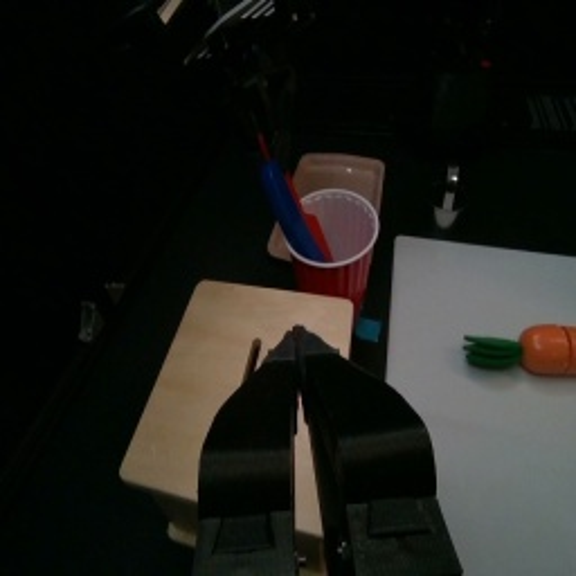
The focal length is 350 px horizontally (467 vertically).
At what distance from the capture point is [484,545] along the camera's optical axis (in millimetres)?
280

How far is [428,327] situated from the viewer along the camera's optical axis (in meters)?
0.404

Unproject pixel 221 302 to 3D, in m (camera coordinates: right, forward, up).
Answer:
(-0.059, 0.311, -0.008)

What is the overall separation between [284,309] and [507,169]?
1.513 feet

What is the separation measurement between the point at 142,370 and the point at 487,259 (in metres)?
0.441

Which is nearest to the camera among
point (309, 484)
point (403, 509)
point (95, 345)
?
point (403, 509)

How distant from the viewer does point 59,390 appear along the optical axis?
1.297 feet

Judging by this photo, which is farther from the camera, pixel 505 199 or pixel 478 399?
pixel 505 199

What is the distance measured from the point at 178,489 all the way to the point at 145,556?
12.6 centimetres

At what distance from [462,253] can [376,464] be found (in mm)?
448

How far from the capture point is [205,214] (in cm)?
56.5

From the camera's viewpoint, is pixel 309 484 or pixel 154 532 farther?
pixel 154 532

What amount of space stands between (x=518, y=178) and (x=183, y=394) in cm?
54.8

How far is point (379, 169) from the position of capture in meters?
0.583

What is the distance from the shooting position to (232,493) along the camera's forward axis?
0.232ft

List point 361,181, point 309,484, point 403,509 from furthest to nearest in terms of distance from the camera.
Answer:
1. point 361,181
2. point 309,484
3. point 403,509

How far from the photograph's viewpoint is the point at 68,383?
400 mm

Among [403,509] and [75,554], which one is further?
[75,554]

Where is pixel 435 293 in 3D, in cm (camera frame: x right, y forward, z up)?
(17.8, 42.9, -0.3)

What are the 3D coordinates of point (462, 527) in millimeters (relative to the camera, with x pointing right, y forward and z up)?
(143, 290, -147)

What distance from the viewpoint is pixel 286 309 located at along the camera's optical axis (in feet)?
0.986

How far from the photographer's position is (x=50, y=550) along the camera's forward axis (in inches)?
12.62

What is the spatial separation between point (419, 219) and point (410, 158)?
0.124 meters
